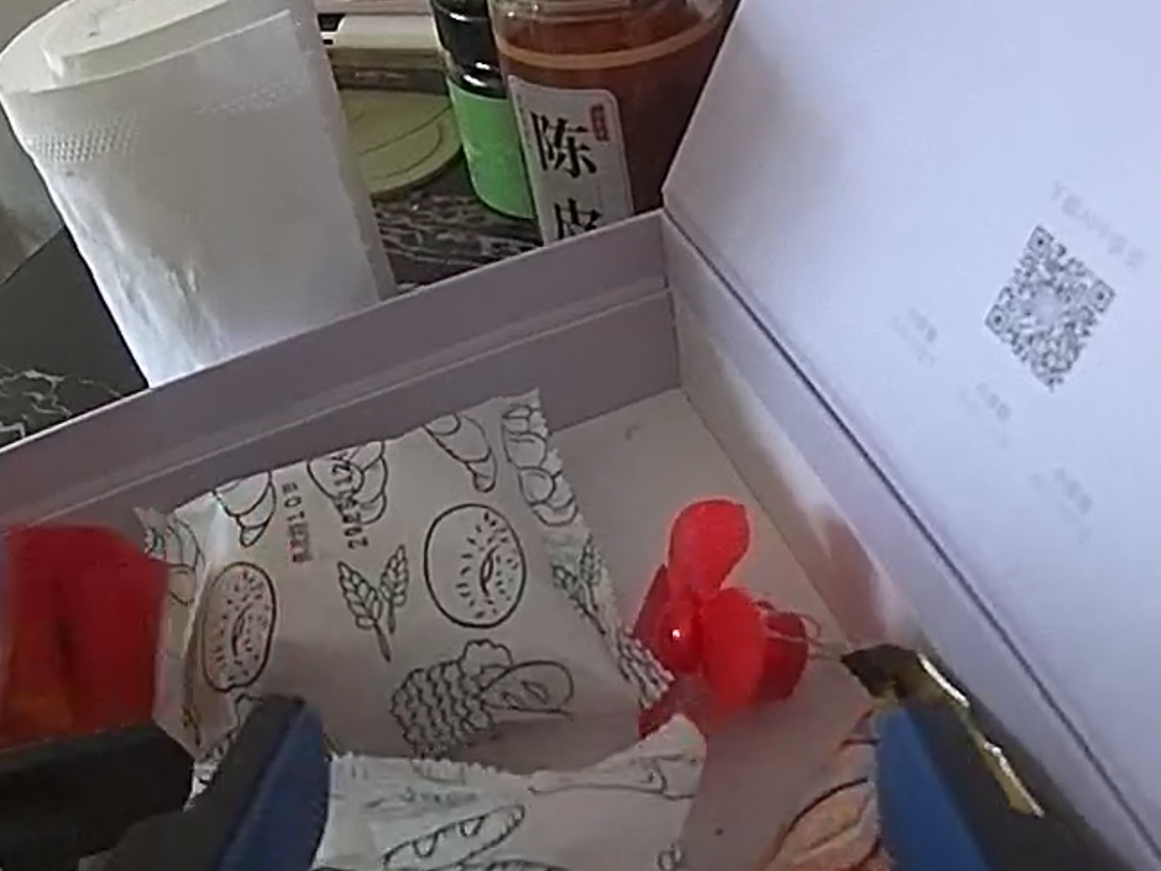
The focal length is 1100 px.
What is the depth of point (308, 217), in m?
0.234
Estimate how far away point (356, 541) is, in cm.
21.7
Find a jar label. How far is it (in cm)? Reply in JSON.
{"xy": [575, 152], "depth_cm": 27.3}
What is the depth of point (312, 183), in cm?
23.0
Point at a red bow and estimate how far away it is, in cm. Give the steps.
Location: (734, 653)
Edges: (692, 505), (734, 712)
Span in pixels = √((734 − 692)² + (712 − 505)²) = 211 px
True span ≈ 4.1 cm
Depth = focal length × true span / span in pixels = 1100 × 4.1 / 211 = 21.4 cm
